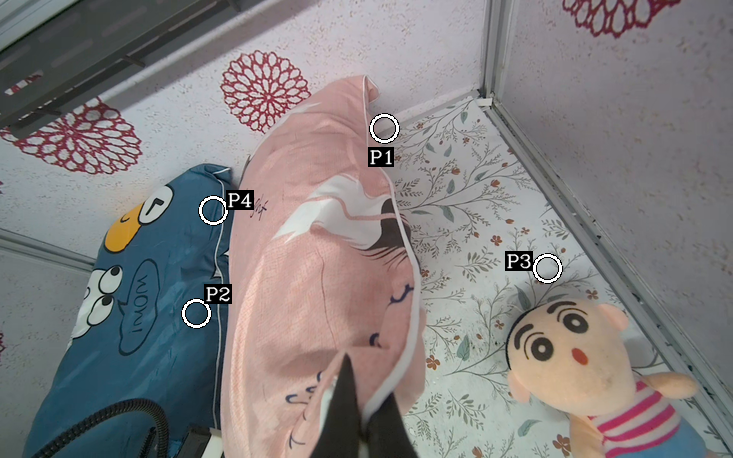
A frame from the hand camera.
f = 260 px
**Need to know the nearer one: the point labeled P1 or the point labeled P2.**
the point labeled P2

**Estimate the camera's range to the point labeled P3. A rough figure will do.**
around 15 inches

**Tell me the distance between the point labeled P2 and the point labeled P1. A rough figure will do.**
around 21 inches

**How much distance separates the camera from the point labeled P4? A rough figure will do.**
around 23 inches

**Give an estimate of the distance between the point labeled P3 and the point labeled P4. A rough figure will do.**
around 25 inches

